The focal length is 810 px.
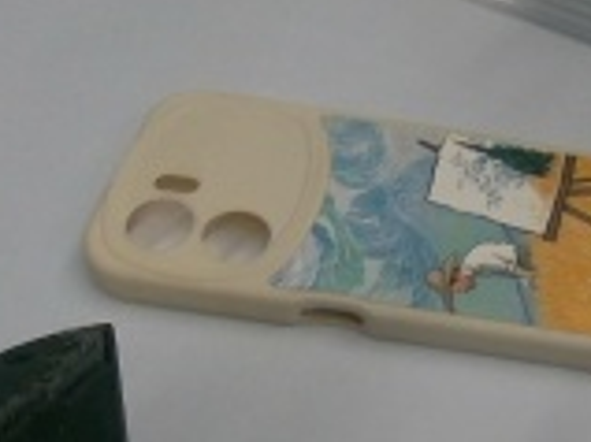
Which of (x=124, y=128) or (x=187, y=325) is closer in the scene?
(x=187, y=325)

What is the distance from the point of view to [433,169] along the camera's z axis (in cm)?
24.7

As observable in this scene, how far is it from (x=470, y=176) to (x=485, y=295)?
4.7 cm

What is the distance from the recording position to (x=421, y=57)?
1.020 feet

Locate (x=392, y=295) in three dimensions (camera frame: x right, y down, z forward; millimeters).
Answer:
(26, 20, 214)

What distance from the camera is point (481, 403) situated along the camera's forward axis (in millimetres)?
204

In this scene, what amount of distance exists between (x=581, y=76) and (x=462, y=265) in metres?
0.125

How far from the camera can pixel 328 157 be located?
0.828ft

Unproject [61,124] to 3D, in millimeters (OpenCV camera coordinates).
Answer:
(-73, -30, 283)

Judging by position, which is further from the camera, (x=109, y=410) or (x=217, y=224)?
(x=217, y=224)

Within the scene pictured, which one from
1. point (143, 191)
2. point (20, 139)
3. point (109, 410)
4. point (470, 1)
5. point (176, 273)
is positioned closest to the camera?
point (109, 410)

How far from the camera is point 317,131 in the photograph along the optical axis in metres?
0.262

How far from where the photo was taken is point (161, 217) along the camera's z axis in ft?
0.776

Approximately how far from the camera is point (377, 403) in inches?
8.07

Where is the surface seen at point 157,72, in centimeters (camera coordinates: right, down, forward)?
(-4.6, -5.1, 30.3)

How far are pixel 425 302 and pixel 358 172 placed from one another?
0.053 metres

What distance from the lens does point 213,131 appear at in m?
0.263

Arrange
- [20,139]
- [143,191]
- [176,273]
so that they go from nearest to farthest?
[176,273]
[143,191]
[20,139]

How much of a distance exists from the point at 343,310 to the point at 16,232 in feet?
0.325

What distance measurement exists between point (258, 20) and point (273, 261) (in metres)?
0.135

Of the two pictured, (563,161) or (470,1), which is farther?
(470,1)

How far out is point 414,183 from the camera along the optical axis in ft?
0.797

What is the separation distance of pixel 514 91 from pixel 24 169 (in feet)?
0.551
